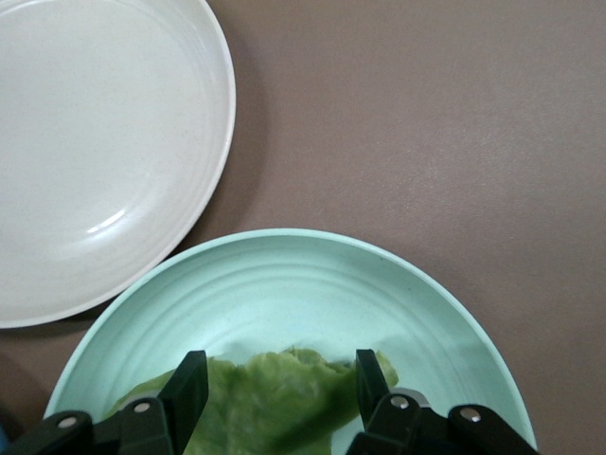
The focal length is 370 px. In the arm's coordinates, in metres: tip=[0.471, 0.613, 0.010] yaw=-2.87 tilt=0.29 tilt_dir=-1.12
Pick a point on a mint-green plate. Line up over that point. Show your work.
Mint-green plate: pixel (285, 285)
Where the gripper would land: (281, 362)
Offset right in the image ≈ 0.003 m
Offset up in the image ≈ 0.034 m
Image right, in the arm's axes = (cos(yaw), sin(yaw)) = (cos(-2.87), sin(-2.87)) = (-0.963, -0.268)
Image up, in the arm's axes = (-sin(yaw), cos(yaw)) = (0.268, -0.963)
Move = offset right × image right + offset up × image up = 0.003 × (-0.963, -0.268) + 0.034 × (0.268, -0.963) = (0.006, -0.034) m
Goal = tip + move = (0.471, 0.613) + (0.006, -0.034) = (0.477, 0.579) m
Length of the move = √(0.006² + (-0.034)²) = 0.035 m
Lined up already (within 0.02 m)? 0.035 ≥ 0.02, so no
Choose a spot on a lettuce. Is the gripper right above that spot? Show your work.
Lettuce: pixel (270, 403)
Where the gripper would land: (281, 362)
Offset right in the image ≈ -0.002 m
Offset up in the image ≈ -0.012 m
Image right, in the arm's axes = (cos(yaw), sin(yaw)) = (cos(-2.87), sin(-2.87)) = (-0.963, -0.268)
Image up, in the arm's axes = (-sin(yaw), cos(yaw)) = (0.268, -0.963)
Move = offset right × image right + offset up × image up = -0.002 × (-0.963, -0.268) + (-0.012) × (0.268, -0.963) = (-0.001, 0.012) m
Goal = tip + move = (0.471, 0.613) + (-0.001, 0.012) = (0.470, 0.625) m
Length of the move = √((-0.001)² + 0.012²) = 0.012 m
Lined up (within 0.02 m)? 0.012 < 0.02, so yes
